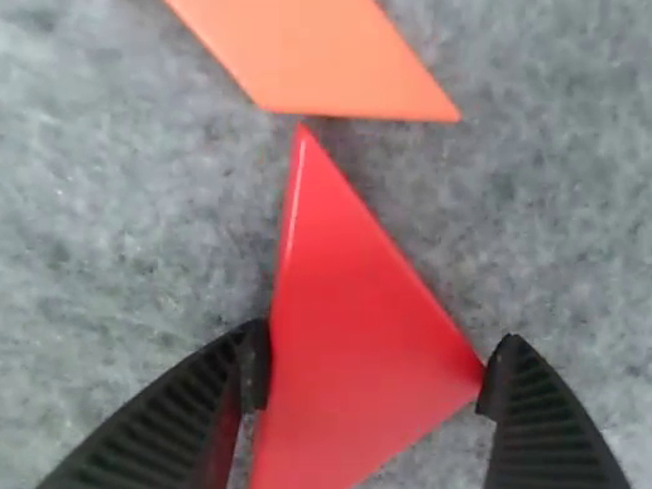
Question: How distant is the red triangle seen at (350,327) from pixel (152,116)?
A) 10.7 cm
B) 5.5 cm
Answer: B) 5.5 cm

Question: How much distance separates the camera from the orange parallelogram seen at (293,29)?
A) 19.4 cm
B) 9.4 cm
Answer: B) 9.4 cm

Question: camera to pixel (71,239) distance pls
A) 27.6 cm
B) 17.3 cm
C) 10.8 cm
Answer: C) 10.8 cm

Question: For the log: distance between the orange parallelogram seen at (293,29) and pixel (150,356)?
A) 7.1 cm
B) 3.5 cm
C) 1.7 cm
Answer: A) 7.1 cm

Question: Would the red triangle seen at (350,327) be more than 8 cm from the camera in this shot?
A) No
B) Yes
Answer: B) Yes

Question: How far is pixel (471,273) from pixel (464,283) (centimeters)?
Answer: 0.3 cm

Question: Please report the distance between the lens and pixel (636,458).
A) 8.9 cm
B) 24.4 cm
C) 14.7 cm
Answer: C) 14.7 cm

